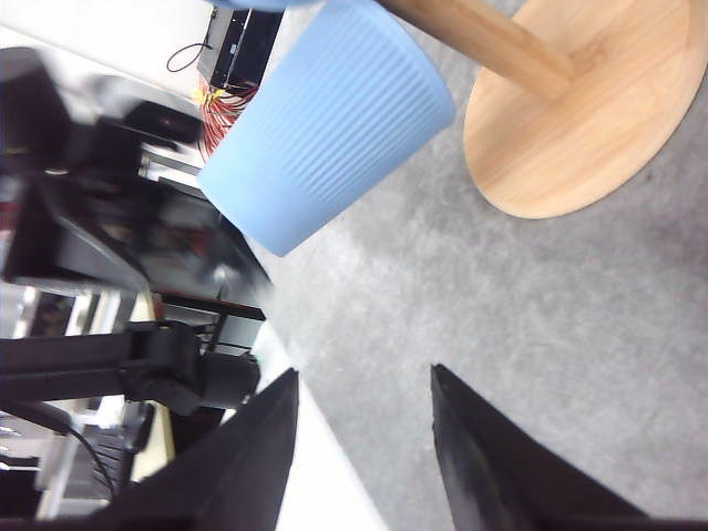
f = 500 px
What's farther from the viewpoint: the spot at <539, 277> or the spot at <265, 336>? The spot at <265, 336>
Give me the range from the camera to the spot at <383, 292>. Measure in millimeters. ~399mm
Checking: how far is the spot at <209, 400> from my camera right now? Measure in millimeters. ~556mm
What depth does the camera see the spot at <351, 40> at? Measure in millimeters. ~176mm
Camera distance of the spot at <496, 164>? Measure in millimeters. ~304mm
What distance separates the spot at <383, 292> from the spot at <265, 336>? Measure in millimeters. ~241mm
